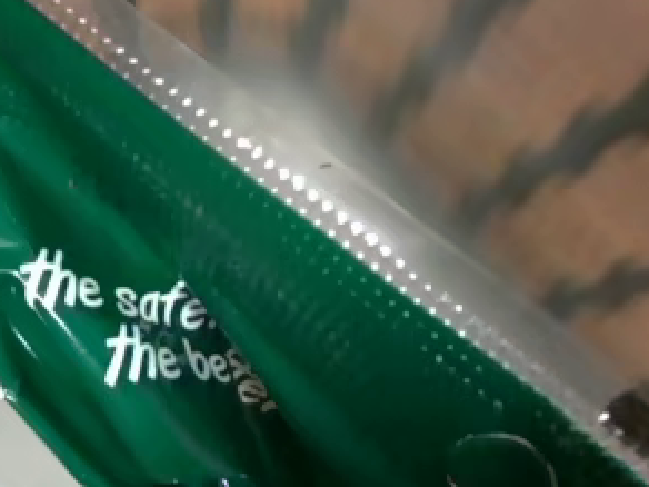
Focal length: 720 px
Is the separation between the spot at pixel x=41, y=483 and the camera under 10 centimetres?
Nope

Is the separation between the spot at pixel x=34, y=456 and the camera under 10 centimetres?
Nope

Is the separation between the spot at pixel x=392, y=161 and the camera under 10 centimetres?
Nope

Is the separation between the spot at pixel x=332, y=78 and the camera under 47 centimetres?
Yep

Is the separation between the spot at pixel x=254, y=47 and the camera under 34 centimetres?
Yep

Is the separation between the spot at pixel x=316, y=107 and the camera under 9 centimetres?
Nope

